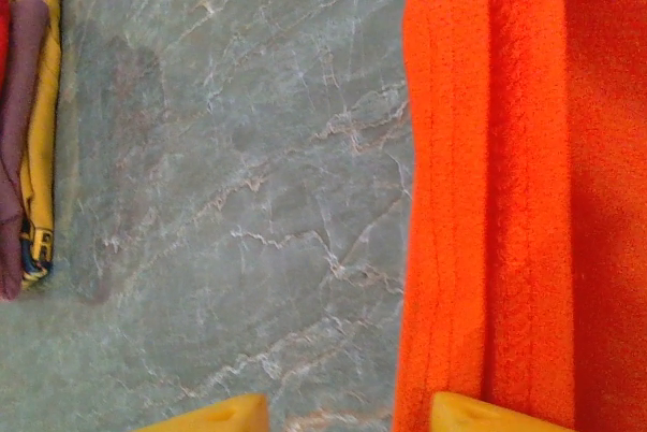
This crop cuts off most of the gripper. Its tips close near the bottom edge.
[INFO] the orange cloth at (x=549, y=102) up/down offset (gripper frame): Up 0.063 m
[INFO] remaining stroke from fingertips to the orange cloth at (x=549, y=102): 0.020 m
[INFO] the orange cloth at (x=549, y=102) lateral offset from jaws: Right 0.040 m
